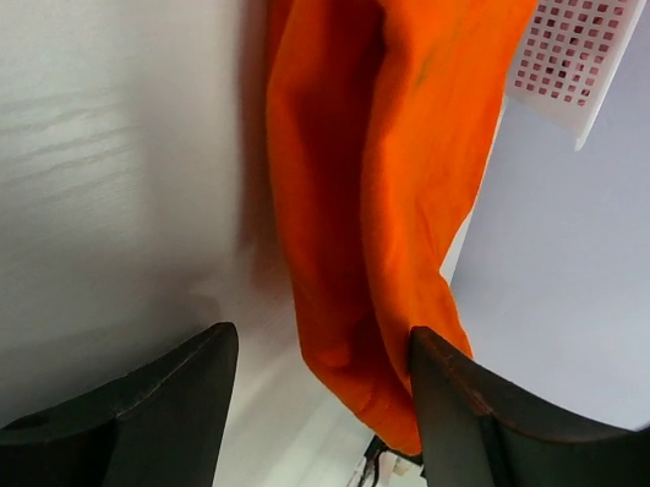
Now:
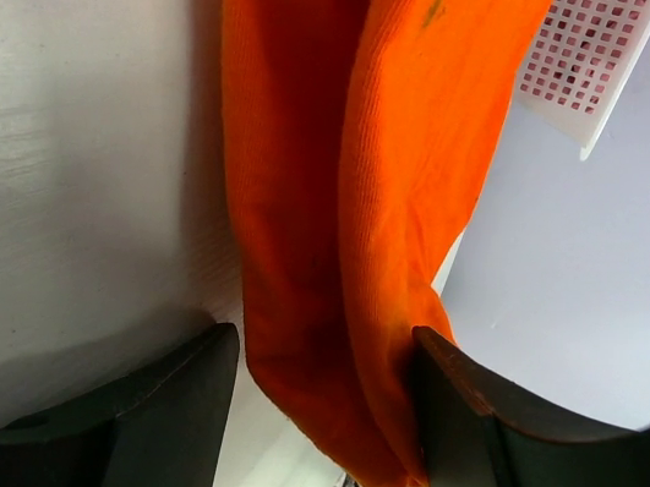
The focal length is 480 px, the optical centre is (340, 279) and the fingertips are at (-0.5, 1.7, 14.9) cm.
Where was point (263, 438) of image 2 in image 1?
[289, 427]
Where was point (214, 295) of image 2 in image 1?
[262, 293]
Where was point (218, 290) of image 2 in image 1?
[265, 289]
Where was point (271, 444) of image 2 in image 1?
[295, 433]
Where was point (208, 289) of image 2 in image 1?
[257, 288]
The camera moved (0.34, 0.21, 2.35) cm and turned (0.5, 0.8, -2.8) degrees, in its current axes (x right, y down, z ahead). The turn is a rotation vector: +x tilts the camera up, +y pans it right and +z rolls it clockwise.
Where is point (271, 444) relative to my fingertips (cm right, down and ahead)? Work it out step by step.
Match in image 1: (295, 433)
Lens distortion: small
Corrected for the turn = (295, 433) rotated by (-0.5, -0.8, 2.8) degrees = (280, 435)
Disparity in x = 280 - 271 = 9 px, too small to triangulate
Depth ≈ 24.7 cm
Right of the camera = (x - centre x) × depth / focal length = (271 - 340) × 24.7 / 480 = -3.6 cm
Down from the camera = (y - centre y) × depth / focal length = (444 - 279) × 24.7 / 480 = 8.5 cm
From the fingertips = (right, down, depth) - fingertips = (-3.6, 8.5, 24.7) - (-0.5, 1.7, 14.9) = (-3.1, 6.8, 9.8) cm
Between the fingers? no
